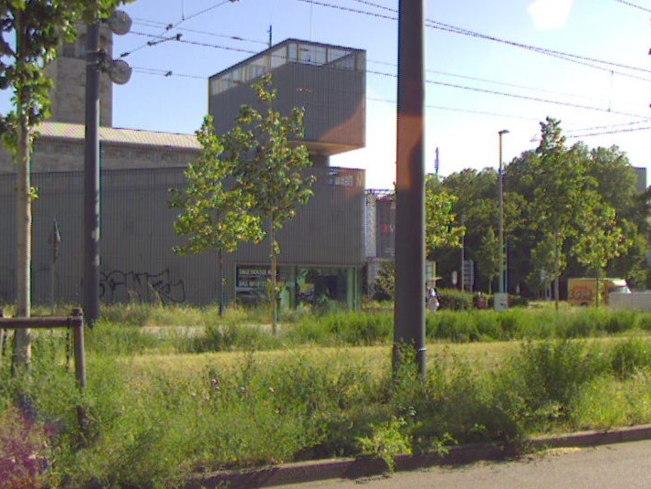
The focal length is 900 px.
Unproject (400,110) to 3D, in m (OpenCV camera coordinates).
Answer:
(0.83, -1.48, 10.59)

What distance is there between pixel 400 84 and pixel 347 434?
15.7 ft

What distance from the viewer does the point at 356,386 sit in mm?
9700

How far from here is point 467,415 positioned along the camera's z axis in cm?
807

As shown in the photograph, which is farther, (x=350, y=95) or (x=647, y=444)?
(x=350, y=95)

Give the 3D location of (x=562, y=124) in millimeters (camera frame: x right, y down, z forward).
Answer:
(6883, -3362, 27487)

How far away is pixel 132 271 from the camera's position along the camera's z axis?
4056 cm

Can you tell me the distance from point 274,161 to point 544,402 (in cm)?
1406

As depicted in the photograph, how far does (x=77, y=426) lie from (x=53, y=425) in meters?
0.17

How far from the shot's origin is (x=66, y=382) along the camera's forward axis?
21.4ft

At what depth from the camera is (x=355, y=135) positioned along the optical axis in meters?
47.4

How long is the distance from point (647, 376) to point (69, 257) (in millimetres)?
30806

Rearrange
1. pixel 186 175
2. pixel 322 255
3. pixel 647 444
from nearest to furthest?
1. pixel 647 444
2. pixel 186 175
3. pixel 322 255

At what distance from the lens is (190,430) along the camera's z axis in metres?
7.02

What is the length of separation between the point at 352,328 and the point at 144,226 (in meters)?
22.9

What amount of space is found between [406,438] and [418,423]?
59cm

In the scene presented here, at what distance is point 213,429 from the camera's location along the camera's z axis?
6.52 m

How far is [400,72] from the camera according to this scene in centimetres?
1067

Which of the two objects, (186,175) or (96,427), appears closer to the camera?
(96,427)

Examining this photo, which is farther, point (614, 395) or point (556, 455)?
point (614, 395)

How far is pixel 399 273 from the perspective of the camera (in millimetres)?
10519

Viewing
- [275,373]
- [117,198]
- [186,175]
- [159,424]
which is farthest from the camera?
[117,198]

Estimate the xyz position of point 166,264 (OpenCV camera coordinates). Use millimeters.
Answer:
(-7478, 880, 41398)
